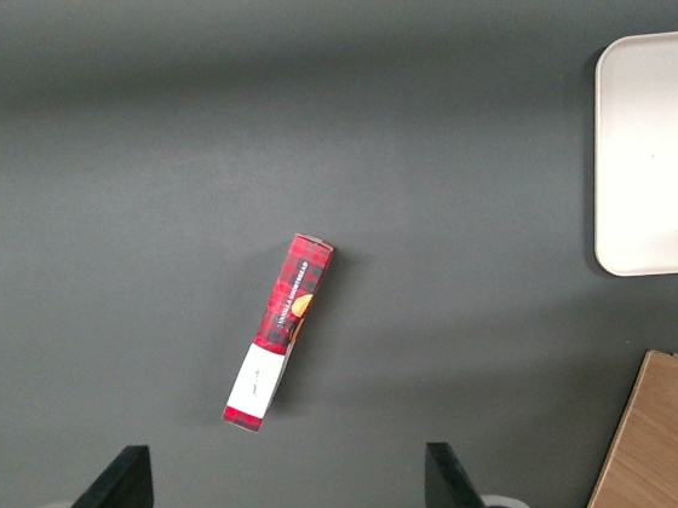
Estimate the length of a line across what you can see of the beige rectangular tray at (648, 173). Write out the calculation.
Actual size ≈ 26.3 cm
Endpoints: (648, 35), (648, 275)
Apparent size = 275 − 35 = 240 px
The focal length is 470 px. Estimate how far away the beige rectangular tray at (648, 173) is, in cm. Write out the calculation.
Distance = focal length × actual size / apparent size = 470 × 26.3 / 240 = 51.5 cm
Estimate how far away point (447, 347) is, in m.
0.563
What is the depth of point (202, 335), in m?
0.573
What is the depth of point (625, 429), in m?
0.550
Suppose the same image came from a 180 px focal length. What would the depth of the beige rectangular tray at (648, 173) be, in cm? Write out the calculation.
Distance = focal length × actual size / apparent size = 180 × 26.3 / 240 = 19.7 cm
